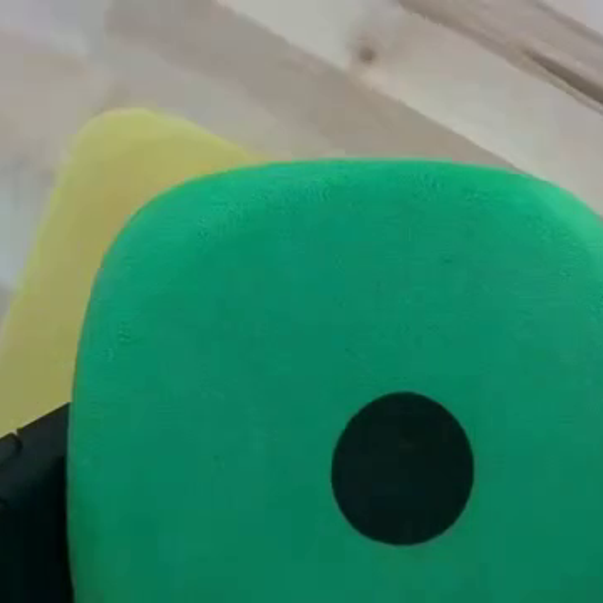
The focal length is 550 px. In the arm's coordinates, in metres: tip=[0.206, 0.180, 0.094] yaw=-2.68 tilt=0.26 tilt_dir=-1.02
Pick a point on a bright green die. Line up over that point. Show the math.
Bright green die: pixel (367, 386)
Where the gripper would land: (369, 390)
Offset right in the picture ≈ -0.004 m
Offset up in the picture ≈ 0.013 m
Picture right, in the arm's axes = (cos(yaw), sin(yaw)) = (cos(-2.68), sin(-2.68)) = (-0.895, -0.445)
Picture up, in the arm's axes = (-sin(yaw), cos(yaw)) = (0.445, -0.895)
Move = offset right × picture right + offset up × picture up = -0.004 × (-0.895, -0.445) + 0.013 × (0.445, -0.895) = (0.009, -0.010) m
New position = tip + move = (0.206, 0.180) + (0.009, -0.010) = (0.215, 0.170) m
Length of the move = √(0.009² + (-0.010)²) = 0.013 m
Lined up to begin with (within 0.02 m)? 0.013 < 0.02, so yes
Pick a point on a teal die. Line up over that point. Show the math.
Teal die: pixel (235, 369)
Where the gripper would land: (369, 390)
Offset right in the picture ≈ -0.018 m
Offset up in the picture ≈ 0.015 m
Picture right, in the arm's axes = (cos(yaw), sin(yaw)) = (cos(-2.68), sin(-2.68)) = (-0.895, -0.445)
Picture up, in the arm's axes = (-sin(yaw), cos(yaw)) = (0.445, -0.895)
Move = offset right × picture right + offset up × picture up = -0.018 × (-0.895, -0.445) + 0.015 × (0.445, -0.895) = (0.023, -0.005) m
New position = tip + move = (0.206, 0.180) + (0.023, -0.005) = (0.229, 0.175) m
Length of the move = √(0.023² + (-0.005)²) = 0.024 m
Lined up to begin with (within 0.02 m)? 0.024 ≥ 0.02, so no
